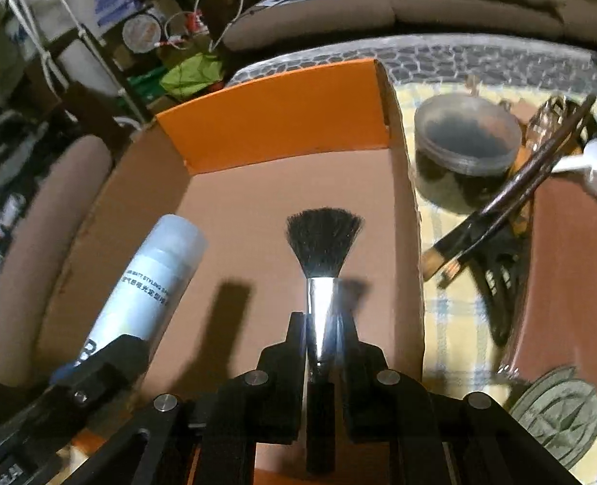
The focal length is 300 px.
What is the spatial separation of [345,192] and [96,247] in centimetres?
22.3

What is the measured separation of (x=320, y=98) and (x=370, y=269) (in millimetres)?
147

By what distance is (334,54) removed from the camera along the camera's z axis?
16.86 inches

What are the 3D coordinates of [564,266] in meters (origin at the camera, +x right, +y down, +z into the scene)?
(0.165, 0.015, 0.129)

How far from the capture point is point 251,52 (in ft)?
2.98

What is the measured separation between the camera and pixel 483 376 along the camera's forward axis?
141mm

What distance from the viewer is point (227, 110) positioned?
0.828 ft

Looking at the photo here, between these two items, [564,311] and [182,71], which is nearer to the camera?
[564,311]

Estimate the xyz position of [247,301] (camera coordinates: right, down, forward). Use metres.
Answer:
(-0.040, 0.045, 0.225)

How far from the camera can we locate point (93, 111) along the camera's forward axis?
0.65 m

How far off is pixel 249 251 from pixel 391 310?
0.13m

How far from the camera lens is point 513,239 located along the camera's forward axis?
0.16 metres

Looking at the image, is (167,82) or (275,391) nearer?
(275,391)

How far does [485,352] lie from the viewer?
148mm

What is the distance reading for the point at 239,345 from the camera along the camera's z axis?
0.683 feet

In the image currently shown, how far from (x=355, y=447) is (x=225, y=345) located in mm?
119

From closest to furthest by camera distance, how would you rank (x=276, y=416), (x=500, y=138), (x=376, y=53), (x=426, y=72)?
(x=276, y=416)
(x=500, y=138)
(x=426, y=72)
(x=376, y=53)

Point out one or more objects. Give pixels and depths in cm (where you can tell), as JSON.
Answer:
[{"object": "black-bristled brush", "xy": [325, 241], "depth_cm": 12.4}, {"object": "box", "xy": [279, 116], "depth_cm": 25.1}, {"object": "round green coaster", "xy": [554, 415]}, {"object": "round dark container", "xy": [466, 140], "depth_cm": 16.9}]
